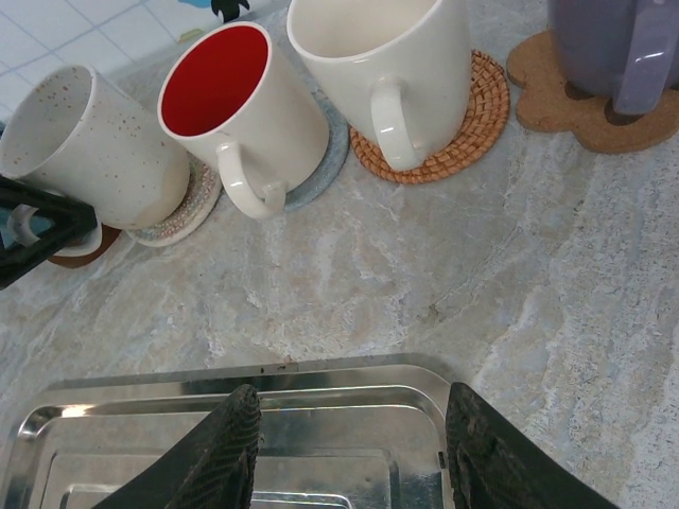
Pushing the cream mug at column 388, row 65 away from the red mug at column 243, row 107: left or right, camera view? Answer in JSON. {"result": "right"}
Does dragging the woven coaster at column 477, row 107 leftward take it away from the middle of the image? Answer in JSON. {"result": "no"}
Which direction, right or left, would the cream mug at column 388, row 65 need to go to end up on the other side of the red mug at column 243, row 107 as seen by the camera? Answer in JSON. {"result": "left"}
